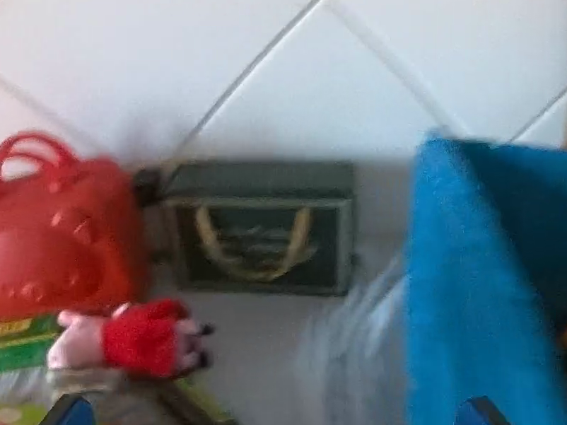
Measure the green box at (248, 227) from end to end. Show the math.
Real size ≈ 26.4 cm
Edges: (167, 227), (355, 228)
Size in pixels = √((355 - 167)² + (228 - 227)²) = 188 px
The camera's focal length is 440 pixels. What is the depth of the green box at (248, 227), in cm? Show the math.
Depth = focal length × real size / size in pixels = 440 × 26.4 / 188 = 61.8 cm
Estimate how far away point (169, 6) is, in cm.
54.8
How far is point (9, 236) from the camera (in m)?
0.509
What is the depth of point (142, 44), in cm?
57.9
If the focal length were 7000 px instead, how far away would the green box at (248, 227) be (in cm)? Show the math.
Depth = focal length × real size / size in pixels = 7000 × 26.4 / 188 = 983.0 cm
